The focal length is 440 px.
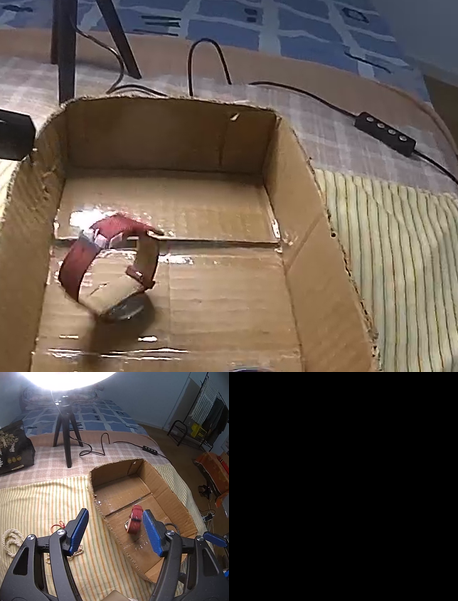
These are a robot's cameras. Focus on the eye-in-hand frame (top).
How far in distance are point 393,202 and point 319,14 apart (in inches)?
24.73

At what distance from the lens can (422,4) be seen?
150.2cm

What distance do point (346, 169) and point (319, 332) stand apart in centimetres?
20.6

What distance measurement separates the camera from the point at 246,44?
0.640m

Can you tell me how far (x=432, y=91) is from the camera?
153.5 centimetres

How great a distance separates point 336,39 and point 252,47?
8.36 inches

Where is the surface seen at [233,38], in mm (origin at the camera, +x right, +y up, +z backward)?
(15, 228, -657)

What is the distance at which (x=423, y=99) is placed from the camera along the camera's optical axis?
62.3 cm

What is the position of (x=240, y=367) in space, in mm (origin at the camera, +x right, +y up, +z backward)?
(9, -99, -228)

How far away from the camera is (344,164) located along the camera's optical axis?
412 millimetres

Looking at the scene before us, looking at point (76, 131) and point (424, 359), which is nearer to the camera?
point (424, 359)

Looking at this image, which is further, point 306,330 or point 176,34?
point 176,34

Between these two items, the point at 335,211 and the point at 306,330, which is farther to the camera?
the point at 335,211

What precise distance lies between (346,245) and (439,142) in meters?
0.262

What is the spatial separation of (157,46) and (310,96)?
20.6 cm

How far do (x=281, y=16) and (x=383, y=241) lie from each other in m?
0.594

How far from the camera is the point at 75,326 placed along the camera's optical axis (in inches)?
9.12

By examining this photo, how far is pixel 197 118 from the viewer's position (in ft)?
1.082

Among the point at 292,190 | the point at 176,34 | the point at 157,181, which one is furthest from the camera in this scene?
the point at 176,34

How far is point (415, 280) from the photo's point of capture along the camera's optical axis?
30.5 cm

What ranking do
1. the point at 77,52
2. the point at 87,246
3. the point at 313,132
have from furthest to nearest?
the point at 77,52, the point at 313,132, the point at 87,246

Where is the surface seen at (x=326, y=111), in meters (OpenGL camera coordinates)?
(0.112, 0.084, -0.483)

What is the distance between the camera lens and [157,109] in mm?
320
